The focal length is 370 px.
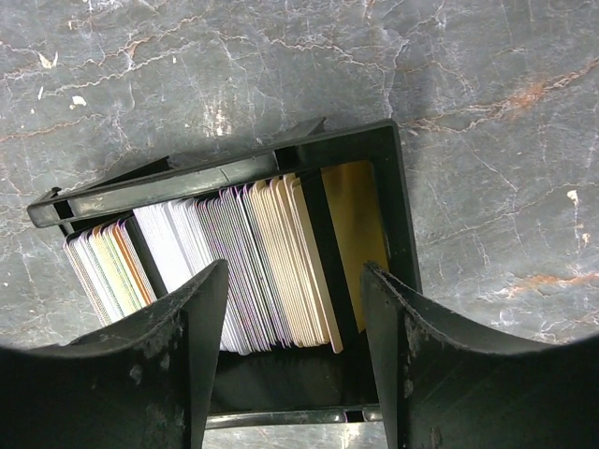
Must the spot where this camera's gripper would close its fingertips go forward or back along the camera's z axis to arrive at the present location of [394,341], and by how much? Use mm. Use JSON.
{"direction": "back", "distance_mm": 50}

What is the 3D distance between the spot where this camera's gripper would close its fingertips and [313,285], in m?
0.019

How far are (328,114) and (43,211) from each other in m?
0.133

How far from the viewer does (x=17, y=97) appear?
0.686ft

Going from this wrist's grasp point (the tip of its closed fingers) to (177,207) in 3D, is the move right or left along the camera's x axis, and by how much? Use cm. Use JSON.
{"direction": "left", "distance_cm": 5.0}

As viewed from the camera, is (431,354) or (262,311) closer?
(431,354)

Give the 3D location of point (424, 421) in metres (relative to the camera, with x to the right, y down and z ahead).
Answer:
(0.027, 0.042, 0.079)

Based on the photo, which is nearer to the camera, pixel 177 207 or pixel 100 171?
pixel 177 207

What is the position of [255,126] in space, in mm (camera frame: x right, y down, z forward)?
(-22, -52, 194)

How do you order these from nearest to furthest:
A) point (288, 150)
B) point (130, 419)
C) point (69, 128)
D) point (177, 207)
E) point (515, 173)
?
point (130, 419) → point (288, 150) → point (177, 207) → point (515, 173) → point (69, 128)

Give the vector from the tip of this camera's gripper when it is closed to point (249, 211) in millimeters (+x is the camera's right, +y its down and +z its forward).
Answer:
(-18, -23, 4)

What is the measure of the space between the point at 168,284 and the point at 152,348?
0.363ft

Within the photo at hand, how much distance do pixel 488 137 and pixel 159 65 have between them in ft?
0.560

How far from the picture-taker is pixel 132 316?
0.300 ft

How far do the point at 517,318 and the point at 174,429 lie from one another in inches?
7.95

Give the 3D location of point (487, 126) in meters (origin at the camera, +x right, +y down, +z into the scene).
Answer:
(0.092, -0.048, 0.177)

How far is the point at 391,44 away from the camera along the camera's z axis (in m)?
0.170

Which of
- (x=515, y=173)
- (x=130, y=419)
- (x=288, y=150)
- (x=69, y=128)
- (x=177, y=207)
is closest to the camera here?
(x=130, y=419)

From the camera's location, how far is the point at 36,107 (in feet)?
0.687

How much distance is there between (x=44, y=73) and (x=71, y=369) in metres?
0.217

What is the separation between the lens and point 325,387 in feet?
0.554

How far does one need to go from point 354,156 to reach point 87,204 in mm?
101

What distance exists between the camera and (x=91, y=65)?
0.642ft

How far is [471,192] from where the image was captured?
18.9 centimetres

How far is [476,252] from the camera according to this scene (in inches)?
7.91

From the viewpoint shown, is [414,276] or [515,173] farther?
[515,173]

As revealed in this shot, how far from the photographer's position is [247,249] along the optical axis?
16.2 cm
